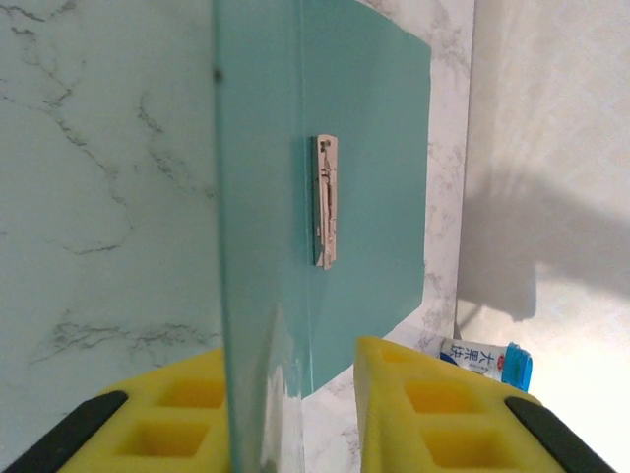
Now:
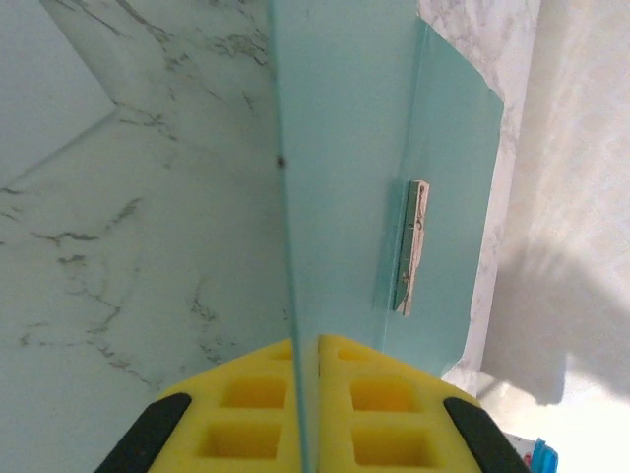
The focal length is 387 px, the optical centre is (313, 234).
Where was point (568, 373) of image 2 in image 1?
[539, 286]
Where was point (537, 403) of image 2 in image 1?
[514, 320]
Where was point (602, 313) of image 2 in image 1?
[564, 224]
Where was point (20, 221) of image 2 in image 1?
out of view
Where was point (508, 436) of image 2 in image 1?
[485, 346]
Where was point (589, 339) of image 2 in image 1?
[554, 251]
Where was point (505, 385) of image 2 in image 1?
[484, 309]
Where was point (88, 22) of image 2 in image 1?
out of view
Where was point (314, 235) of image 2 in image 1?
[253, 82]
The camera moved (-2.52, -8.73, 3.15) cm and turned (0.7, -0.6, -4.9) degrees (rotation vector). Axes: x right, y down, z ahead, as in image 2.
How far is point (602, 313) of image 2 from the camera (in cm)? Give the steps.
Match in image 1: (564, 224)
Lens distortion: small
Corrected for the turn = (564, 224) rotated by (-0.7, 0.6, 4.9) degrees = (570, 250)
Parallax in y = 250 - 313 = -63 px
Pixels from centre = 250 - 234 = 16 px
Depth = (focal length · move down - pixels from centre · move ahead) / parallax = (387 · (-8.73) - 16 · 3.15) / (-63) = (-3378.51 - 50.4) / (-63) = -3428.91 / (-63) = 54.4 cm
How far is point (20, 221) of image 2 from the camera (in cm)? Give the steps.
Match in image 1: out of view, so can't triangulate
Depth by eye ≈ 9.9 cm
